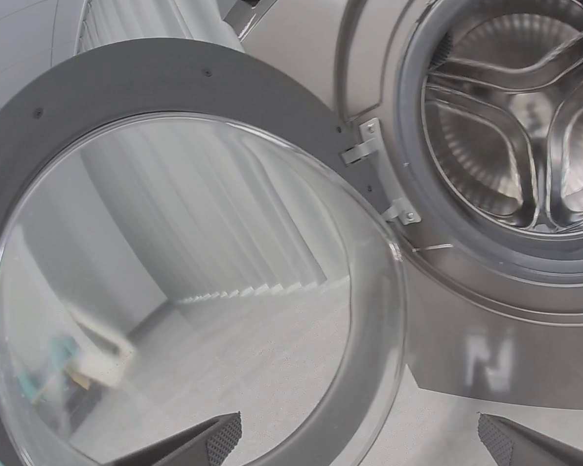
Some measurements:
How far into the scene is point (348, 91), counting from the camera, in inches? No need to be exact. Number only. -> 11
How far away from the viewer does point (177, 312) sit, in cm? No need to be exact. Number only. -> 269
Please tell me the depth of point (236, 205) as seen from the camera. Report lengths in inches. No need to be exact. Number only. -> 57
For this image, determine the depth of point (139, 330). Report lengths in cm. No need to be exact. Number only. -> 295
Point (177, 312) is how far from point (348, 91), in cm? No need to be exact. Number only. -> 293
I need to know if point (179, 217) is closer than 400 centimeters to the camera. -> Yes.
